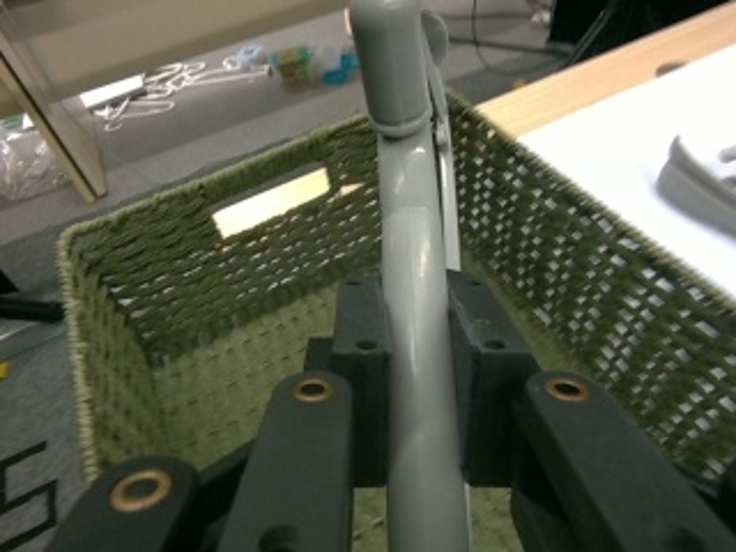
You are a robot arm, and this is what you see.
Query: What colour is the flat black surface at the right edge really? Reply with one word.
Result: White
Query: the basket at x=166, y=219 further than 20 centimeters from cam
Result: Yes.
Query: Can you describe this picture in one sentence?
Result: A dark gripper holds a smooth grey plastic object over a woven basket, with cords and clutter on the floor behind.
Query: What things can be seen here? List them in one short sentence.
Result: There is a woven basket, a dark gripper, a grey plastic object between its jaws, a table, another grey object and some cords.
